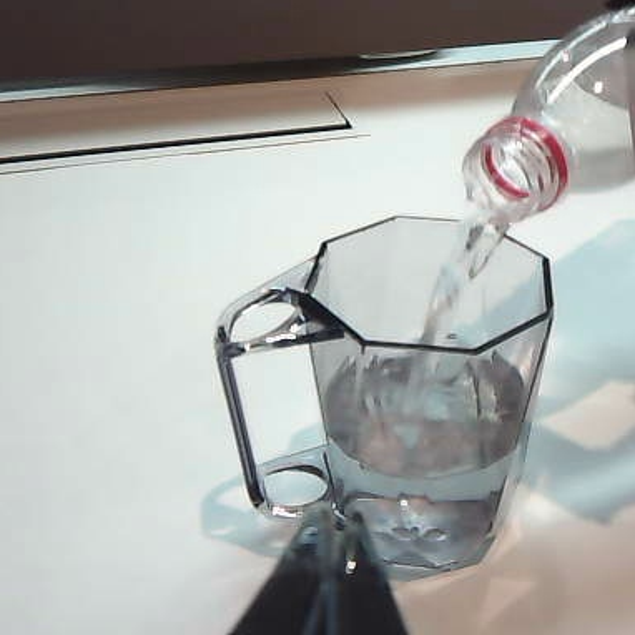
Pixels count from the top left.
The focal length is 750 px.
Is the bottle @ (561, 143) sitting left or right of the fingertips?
Right.
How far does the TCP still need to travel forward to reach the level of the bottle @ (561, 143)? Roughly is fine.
16 cm.
